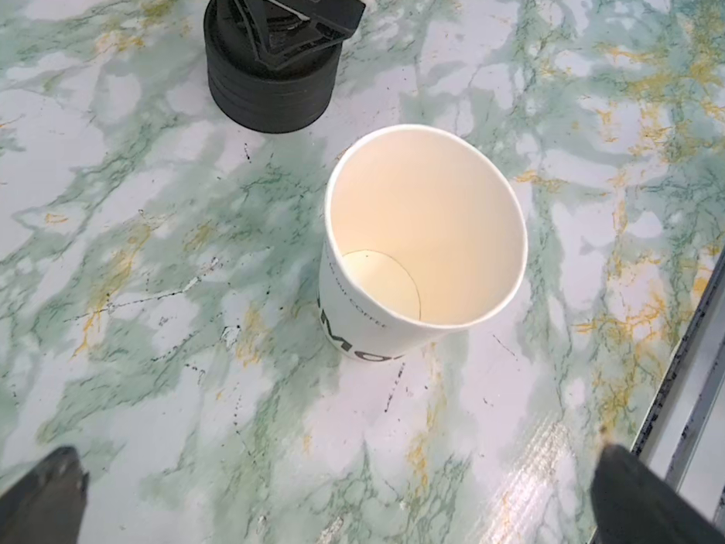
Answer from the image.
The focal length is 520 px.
Prompt: So which is further, the spot at (464,254) or the spot at (481,65)?
Response: spot at (481,65)

Prompt: How far do you reckon the spot at (464,254) is from the spot at (187,303) (millimetres)? Digits only.
Response: 153

Prompt: is the spot at (189,484) further away than 200 millimetres from cam
Response: yes

Prompt: If I'm looking through this camera, how far away is the spot at (125,22) (millimetres)? Digits only.
Response: 345

Prompt: Can you measure the spot at (22,87) to the spot at (125,22) (millimetres)? Digits only.
Response: 83

Prompt: is the spot at (658,348) more distant from the lens than the spot at (187,303)
Response: yes

Prompt: Camera distance of the spot at (22,87) (millimetres)? Digits only.
Response: 311

Prompt: Say how far the spot at (189,484) is from the spot at (658,348). Report lengths in millimetres. Digits only.
Response: 287

